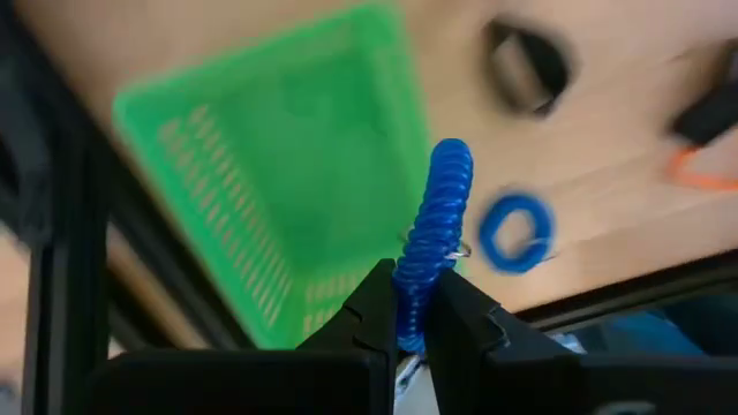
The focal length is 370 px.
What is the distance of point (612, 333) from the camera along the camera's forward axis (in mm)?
279

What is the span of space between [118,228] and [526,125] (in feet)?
0.770

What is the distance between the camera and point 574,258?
250mm

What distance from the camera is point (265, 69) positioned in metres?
0.182

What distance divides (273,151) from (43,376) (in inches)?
5.44

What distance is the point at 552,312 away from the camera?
0.883ft

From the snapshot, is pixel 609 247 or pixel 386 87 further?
pixel 609 247

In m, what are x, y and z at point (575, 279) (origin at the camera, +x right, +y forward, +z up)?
(0.142, 0.258, -0.048)

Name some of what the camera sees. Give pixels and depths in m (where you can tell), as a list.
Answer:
- blue coiled band (438, 219)
- green tray (288, 173): 0.213 m

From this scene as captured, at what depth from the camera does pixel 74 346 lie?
15.0 centimetres

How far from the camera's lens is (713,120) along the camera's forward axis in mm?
191

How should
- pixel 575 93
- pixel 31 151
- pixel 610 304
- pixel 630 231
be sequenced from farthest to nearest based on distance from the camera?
pixel 610 304, pixel 630 231, pixel 575 93, pixel 31 151

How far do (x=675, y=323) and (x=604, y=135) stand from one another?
0.172 meters

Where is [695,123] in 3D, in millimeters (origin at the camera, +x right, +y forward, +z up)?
(172, 197, 47)

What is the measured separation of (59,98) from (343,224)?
6.14 inches

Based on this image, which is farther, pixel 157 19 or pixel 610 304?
pixel 610 304

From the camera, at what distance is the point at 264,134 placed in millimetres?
202

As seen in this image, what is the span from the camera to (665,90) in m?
0.200
